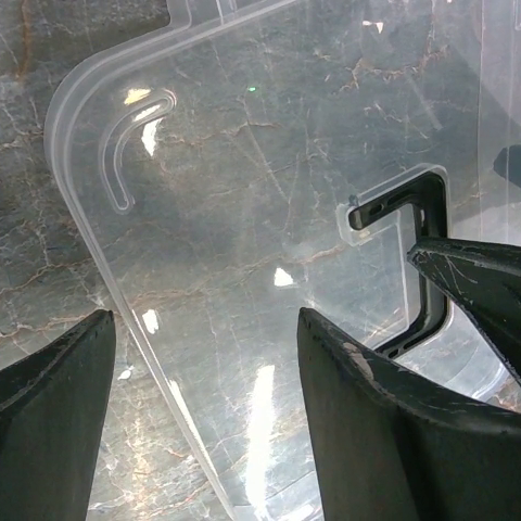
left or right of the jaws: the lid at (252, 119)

From what I can see, right.

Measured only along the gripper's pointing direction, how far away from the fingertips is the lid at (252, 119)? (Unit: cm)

I'd say 5.4 cm.

